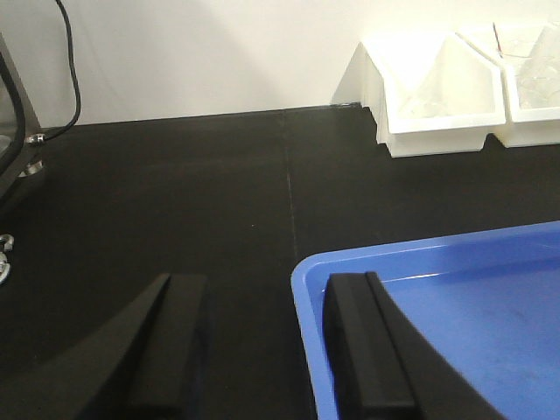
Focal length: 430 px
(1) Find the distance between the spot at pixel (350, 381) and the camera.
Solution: 80 millimeters.
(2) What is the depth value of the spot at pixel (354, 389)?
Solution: 75 millimeters.
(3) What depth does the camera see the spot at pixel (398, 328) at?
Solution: 84 millimeters.
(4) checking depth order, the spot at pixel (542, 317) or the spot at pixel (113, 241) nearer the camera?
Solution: The spot at pixel (542, 317).
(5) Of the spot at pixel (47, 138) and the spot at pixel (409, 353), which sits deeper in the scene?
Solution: The spot at pixel (47, 138).
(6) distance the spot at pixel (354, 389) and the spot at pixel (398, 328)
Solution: 16 millimeters.
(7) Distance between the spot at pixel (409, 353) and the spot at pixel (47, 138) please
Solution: 738 millimeters.
